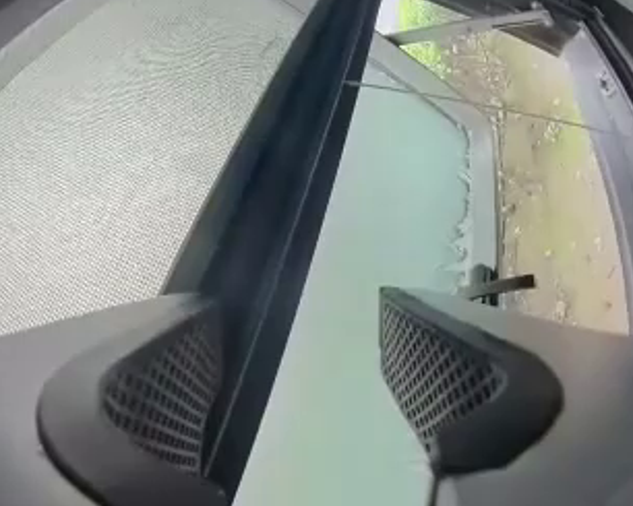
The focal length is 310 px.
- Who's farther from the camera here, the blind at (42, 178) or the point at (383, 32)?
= point at (383, 32)
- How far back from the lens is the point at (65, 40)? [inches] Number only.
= 9.8
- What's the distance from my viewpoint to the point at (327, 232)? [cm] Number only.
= 39.6
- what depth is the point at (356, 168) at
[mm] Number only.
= 438
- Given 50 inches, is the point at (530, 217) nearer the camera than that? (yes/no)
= yes
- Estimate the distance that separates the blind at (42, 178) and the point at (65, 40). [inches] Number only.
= 7.1
